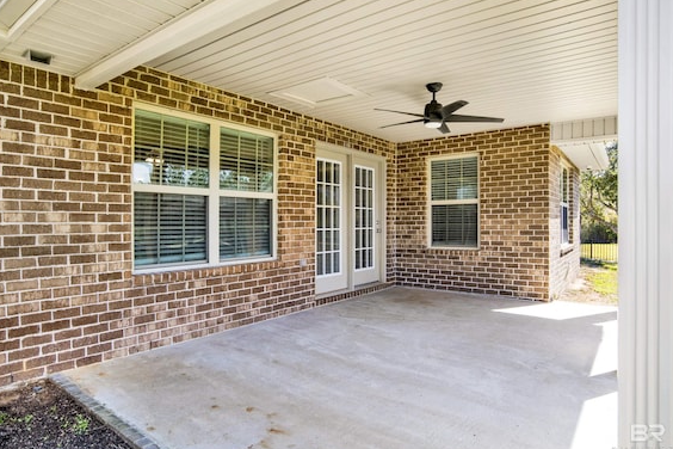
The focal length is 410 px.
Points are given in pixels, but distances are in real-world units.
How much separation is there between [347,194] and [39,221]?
4.36 meters

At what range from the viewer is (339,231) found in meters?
6.65

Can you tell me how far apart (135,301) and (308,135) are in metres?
3.17

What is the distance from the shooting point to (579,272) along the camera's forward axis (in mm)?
10179

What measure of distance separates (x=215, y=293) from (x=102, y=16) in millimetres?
2887

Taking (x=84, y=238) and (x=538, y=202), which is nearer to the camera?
(x=84, y=238)

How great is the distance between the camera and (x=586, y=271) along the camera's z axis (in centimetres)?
1062

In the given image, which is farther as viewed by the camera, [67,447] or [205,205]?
[205,205]

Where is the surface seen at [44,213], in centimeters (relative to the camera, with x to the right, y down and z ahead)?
(-236, -9, 330)

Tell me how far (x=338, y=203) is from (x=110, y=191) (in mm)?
3583

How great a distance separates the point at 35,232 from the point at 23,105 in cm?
100

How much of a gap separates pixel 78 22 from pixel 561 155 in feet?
24.8

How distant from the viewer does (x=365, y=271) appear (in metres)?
7.24

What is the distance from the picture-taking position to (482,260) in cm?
692

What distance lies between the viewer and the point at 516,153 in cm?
661

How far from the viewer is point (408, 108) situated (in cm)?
553

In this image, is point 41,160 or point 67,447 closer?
point 67,447

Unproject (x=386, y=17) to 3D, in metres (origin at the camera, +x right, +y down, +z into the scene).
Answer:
(0.36, -1.51, 3.01)

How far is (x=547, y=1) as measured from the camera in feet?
9.28

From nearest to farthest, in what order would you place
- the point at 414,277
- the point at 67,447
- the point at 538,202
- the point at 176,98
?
the point at 67,447, the point at 176,98, the point at 538,202, the point at 414,277

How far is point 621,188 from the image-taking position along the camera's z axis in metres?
1.19

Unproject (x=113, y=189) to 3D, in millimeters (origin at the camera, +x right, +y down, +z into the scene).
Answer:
(-2032, -322, 3730)

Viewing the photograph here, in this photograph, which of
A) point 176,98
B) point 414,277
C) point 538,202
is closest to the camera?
point 176,98
